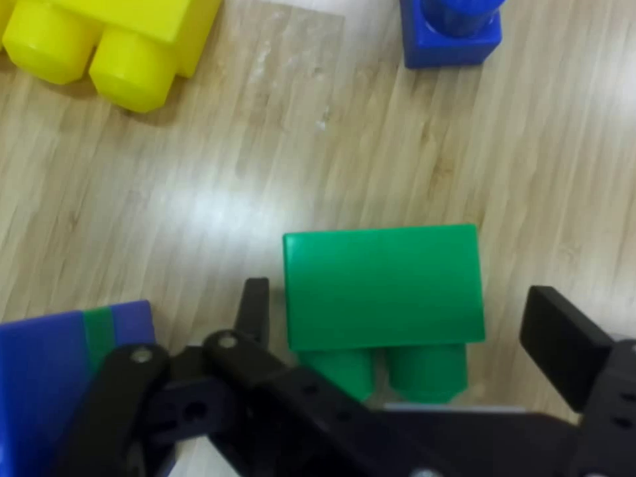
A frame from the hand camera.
| the green block grasp width | 61 mm |
